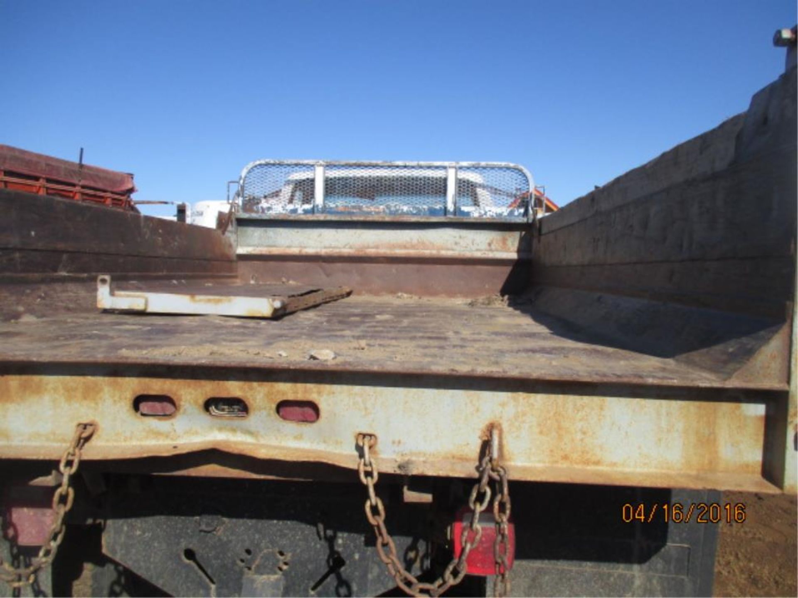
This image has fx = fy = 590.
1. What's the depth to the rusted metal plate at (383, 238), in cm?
419.1
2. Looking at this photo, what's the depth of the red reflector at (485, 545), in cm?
167.0
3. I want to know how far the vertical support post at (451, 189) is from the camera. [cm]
424.6
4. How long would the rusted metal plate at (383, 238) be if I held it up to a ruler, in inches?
80.6
